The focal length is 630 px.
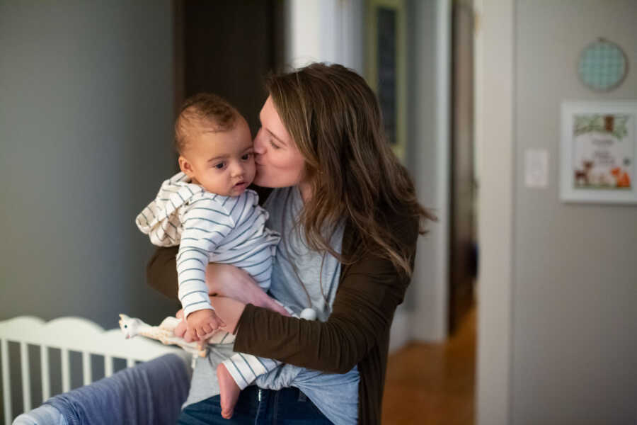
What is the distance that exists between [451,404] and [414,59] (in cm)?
227

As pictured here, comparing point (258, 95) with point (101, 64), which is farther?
point (258, 95)

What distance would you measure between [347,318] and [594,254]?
1683 millimetres

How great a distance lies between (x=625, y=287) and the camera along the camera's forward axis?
7.99 ft

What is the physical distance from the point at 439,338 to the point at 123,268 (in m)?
3.25

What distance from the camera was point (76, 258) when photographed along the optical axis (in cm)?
127

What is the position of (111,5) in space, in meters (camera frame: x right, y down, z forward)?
(-0.44, -0.44, 1.35)

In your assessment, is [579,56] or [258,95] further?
[258,95]

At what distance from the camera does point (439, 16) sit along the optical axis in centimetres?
412

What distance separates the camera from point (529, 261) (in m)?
2.56

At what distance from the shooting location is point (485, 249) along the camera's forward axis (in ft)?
8.57

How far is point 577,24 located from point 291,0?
1.32m

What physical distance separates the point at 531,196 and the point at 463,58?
87.1 inches

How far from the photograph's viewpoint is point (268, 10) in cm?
305

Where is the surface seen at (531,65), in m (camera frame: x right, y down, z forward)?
(0.85, -0.59, 2.51)

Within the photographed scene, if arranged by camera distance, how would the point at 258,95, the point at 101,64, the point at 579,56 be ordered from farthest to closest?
the point at 258,95 > the point at 579,56 > the point at 101,64

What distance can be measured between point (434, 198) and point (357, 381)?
3.10 meters

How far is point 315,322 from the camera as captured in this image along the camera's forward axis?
1115 millimetres

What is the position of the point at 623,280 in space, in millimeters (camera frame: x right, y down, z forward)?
(1181, 261, 2434)

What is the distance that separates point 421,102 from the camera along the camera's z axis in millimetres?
4250

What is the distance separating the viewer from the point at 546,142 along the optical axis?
2512 mm

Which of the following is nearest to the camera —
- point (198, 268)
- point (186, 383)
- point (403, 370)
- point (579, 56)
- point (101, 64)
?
point (198, 268)

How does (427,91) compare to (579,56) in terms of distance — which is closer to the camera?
(579,56)
